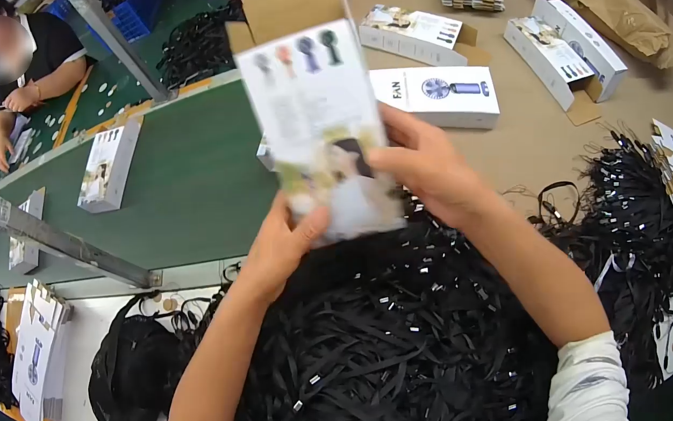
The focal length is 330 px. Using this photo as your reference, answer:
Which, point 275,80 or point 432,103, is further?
point 432,103

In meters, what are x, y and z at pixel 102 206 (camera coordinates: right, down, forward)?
(-0.478, -0.009, 0.557)

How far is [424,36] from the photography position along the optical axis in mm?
549

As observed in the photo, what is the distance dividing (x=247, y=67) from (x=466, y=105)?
362 millimetres

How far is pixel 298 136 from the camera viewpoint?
0.272 metres

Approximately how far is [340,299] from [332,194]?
14.2 cm

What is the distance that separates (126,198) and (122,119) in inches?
10.42

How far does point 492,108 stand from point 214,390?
53.6cm

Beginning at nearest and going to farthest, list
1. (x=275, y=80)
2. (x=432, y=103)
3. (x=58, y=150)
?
(x=275, y=80), (x=432, y=103), (x=58, y=150)

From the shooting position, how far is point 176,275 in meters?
0.512

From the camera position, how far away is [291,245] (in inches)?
11.50

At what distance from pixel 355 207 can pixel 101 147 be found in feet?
2.161

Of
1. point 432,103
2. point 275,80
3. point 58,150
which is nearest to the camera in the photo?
point 275,80

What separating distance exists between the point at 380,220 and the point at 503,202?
111 millimetres

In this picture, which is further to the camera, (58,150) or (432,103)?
(58,150)

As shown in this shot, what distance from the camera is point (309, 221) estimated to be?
293 mm

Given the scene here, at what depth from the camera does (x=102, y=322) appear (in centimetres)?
50.7

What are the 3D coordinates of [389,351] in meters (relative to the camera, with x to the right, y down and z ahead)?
(0.061, 0.155, 0.340)

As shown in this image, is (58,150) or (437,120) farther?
(58,150)

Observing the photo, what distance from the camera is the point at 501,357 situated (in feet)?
1.021

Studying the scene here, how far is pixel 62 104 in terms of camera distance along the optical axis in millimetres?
909

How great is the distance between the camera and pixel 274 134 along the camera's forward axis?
0.889 feet

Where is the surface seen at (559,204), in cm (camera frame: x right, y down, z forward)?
(35.8, -1.1, 44.1)
